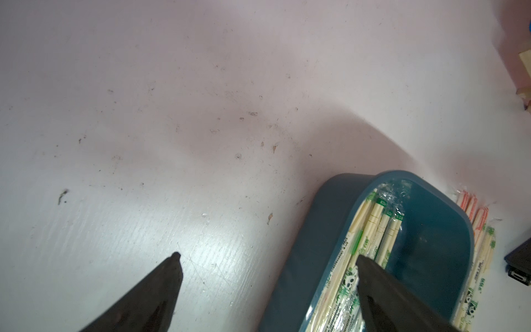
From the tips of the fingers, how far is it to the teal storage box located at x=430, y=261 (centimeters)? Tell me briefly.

Estimated at 23.5 cm.

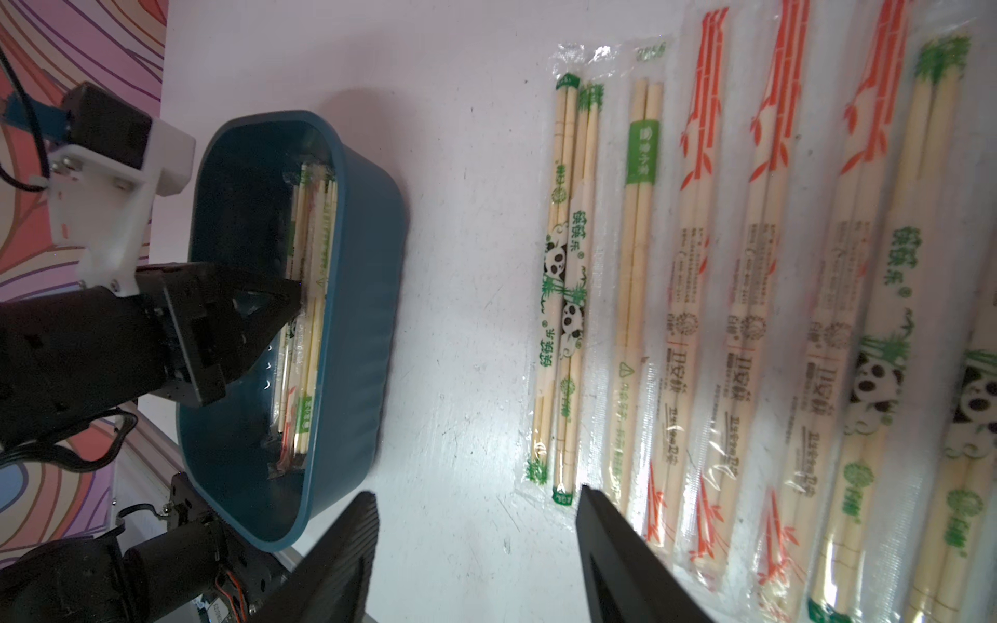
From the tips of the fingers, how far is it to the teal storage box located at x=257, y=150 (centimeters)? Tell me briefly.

Estimated at 27.4 cm.

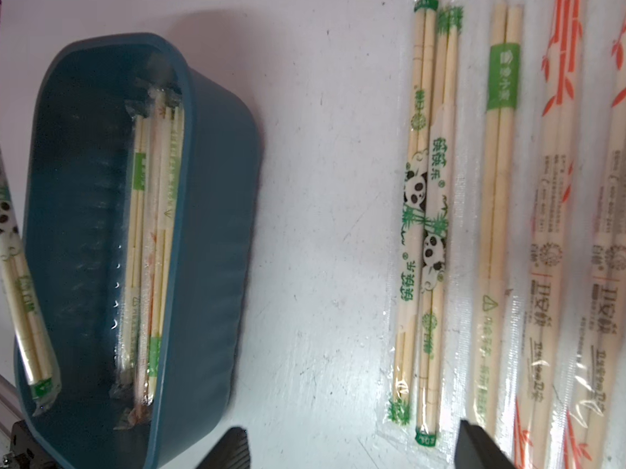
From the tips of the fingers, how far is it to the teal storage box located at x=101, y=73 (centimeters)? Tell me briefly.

Estimated at 27.4 cm.

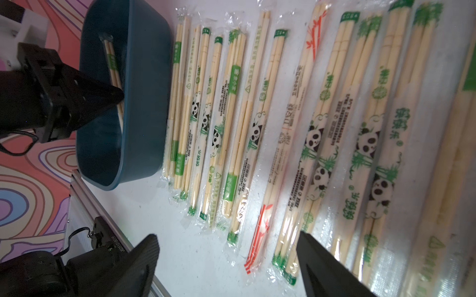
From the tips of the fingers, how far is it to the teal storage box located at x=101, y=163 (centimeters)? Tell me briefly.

Estimated at 30.6 cm.

